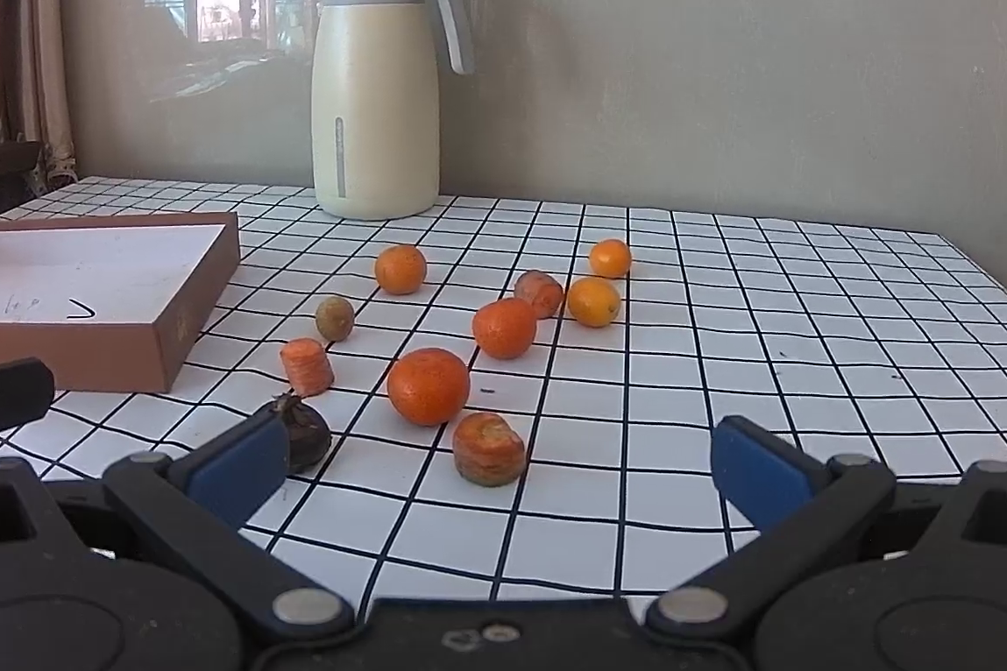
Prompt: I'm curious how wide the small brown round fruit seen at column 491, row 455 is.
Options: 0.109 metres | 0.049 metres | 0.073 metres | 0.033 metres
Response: 0.033 metres

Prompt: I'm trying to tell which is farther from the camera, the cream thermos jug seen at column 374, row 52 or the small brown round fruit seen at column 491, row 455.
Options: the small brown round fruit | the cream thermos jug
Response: the cream thermos jug

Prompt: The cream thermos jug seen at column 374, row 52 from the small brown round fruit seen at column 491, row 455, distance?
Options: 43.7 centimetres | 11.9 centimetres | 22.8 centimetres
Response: 43.7 centimetres

